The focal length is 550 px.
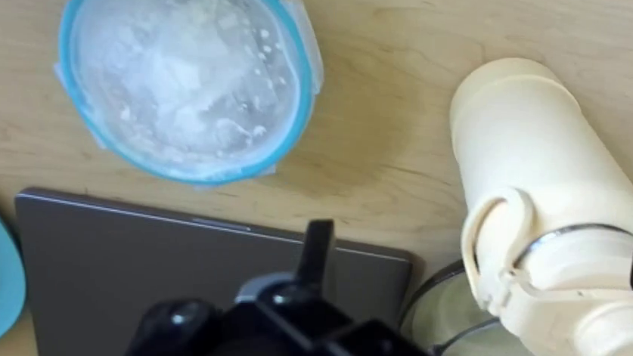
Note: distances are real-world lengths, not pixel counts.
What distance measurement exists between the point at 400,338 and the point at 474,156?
0.254 metres

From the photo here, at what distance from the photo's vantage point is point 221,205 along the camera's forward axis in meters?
0.515

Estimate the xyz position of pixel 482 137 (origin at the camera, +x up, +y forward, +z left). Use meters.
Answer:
(0.025, 0.333, -0.102)

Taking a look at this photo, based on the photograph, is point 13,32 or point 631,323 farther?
point 13,32

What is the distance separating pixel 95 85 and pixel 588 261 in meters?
0.320

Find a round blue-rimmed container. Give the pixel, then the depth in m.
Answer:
[189, 63], 0.372 m

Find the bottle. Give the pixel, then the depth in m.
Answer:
(532, 138), 0.299 m

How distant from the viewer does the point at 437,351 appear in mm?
518

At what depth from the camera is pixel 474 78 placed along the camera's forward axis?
1.327 ft

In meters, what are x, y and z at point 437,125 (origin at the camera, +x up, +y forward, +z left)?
(0.043, 0.450, -0.100)

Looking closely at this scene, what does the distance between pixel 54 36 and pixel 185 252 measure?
0.685 feet

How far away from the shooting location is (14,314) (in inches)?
23.18

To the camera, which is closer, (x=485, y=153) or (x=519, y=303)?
(x=519, y=303)

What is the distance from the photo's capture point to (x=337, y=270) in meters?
0.517

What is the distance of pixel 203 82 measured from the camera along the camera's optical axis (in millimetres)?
377

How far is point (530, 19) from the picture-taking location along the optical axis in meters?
0.398

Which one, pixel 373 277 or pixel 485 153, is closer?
pixel 485 153

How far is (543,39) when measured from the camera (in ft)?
1.325

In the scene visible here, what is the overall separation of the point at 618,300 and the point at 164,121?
0.303 meters
